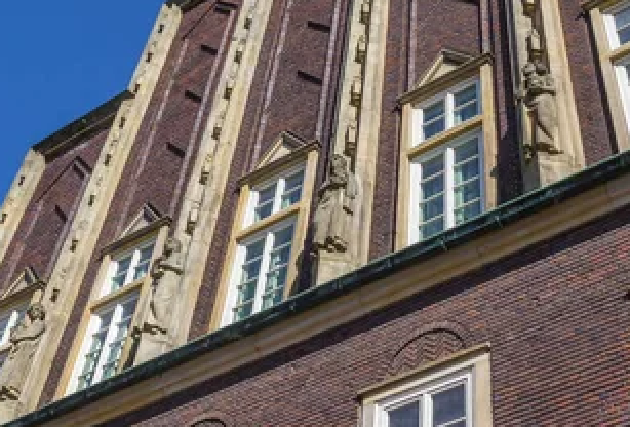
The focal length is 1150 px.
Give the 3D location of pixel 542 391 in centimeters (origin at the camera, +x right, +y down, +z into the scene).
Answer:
(192, 149, 974)

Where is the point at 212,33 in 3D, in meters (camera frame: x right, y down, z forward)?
(-2.04, -3.57, 22.63)

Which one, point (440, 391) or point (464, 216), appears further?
point (464, 216)

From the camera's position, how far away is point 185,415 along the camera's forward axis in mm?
12607

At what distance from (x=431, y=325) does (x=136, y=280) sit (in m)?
6.77

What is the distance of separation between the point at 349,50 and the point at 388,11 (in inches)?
56.3

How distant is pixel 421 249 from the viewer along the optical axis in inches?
462

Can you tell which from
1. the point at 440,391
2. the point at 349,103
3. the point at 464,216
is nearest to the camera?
the point at 440,391

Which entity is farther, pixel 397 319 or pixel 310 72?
pixel 310 72

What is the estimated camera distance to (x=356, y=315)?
1199cm

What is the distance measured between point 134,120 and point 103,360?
6417 mm

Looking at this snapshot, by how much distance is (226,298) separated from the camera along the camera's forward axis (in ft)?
47.9

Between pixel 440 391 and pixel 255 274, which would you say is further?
pixel 255 274

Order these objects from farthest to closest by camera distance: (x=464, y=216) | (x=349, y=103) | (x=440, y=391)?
(x=349, y=103)
(x=464, y=216)
(x=440, y=391)

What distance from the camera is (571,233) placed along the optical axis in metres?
11.0

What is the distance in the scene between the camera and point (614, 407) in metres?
9.17

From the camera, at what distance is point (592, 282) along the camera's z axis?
34.0 feet

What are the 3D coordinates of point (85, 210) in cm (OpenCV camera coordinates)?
(-382, -5, 1900)

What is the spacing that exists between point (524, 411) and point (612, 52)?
18.3ft

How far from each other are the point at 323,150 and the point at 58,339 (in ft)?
15.4

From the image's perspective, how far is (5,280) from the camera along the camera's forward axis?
65.4 ft

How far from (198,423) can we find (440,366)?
9.94 ft

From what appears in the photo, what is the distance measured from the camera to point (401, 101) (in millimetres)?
15500
